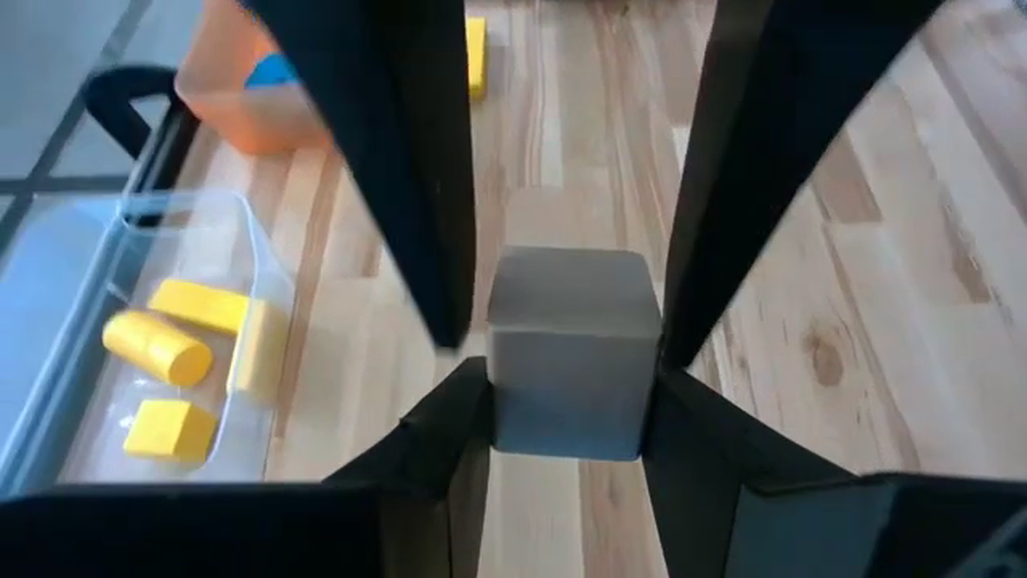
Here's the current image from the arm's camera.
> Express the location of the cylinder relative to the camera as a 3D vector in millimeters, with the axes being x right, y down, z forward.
(-228, 28, 315)
